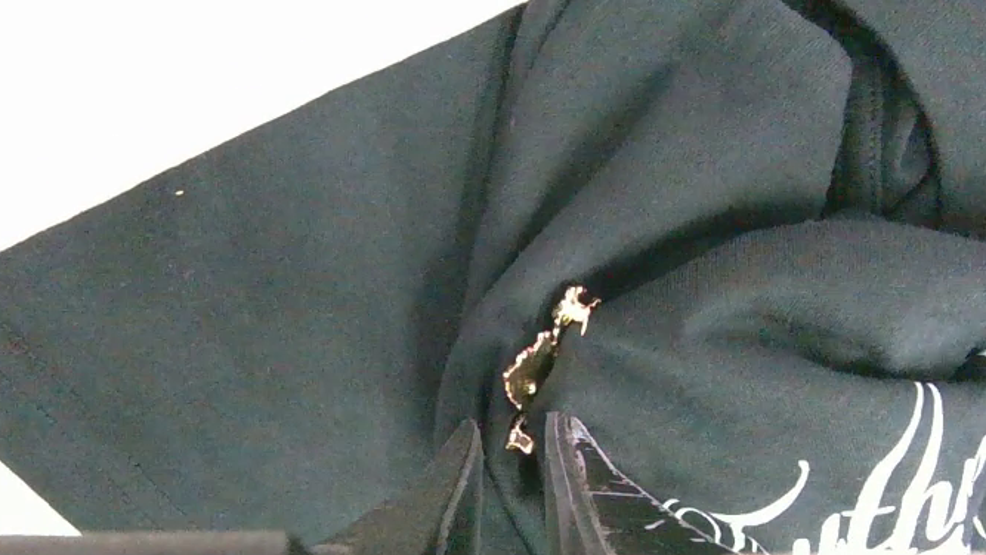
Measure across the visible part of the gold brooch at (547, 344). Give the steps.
Real size ≈ 3.7 cm
Opposite edges: (510, 429), (574, 286)
Size in the image = √((574 − 510)² + (429 − 286)²) = 157 px
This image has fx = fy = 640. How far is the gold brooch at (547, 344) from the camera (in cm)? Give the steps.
Depth = focal length × real size ÷ size in the image = 640 × 3.7 ÷ 157 = 15.1 cm
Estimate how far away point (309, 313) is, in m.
0.151
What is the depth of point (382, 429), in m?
0.169
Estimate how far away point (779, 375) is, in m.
0.145
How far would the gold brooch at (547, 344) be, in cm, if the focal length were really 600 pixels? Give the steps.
Depth = focal length × real size ÷ size in the image = 600 × 3.7 ÷ 157 = 14.1 cm
